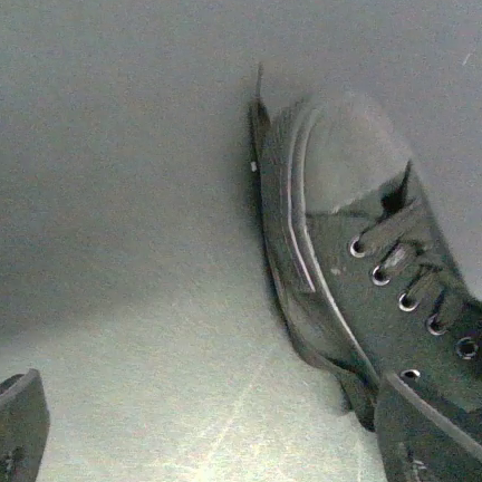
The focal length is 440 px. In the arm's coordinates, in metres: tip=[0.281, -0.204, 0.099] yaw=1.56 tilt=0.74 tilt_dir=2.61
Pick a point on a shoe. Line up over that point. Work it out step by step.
Shoe: at (377, 302)
Going straight down, the gripper lands at: (117, 365)
Error right in the picture ≈ 0.105 m
Error up in the picture ≈ 0.027 m
Picture right, in the arm's axes = (cos(yaw), sin(yaw)) = (cos(1.56), sin(1.56)) = (0.011, 1.000)
Picture up, in the arm's axes = (-sin(yaw), cos(yaw)) = (-1.000, 0.011)
Move = error right * picture right + error up * picture up = 0.105 * (0.011, 1.000) + 0.027 * (-1.000, 0.011) = (-0.026, 0.105) m
New position = tip + move = (0.281, -0.204) + (-0.026, 0.105) = (0.255, -0.099) m
Distance to move = sqrt((-0.026)^2 + 0.105^2) = 0.108 m
Lined up already (within 0.02 m)? 0.108 >= 0.02, so no
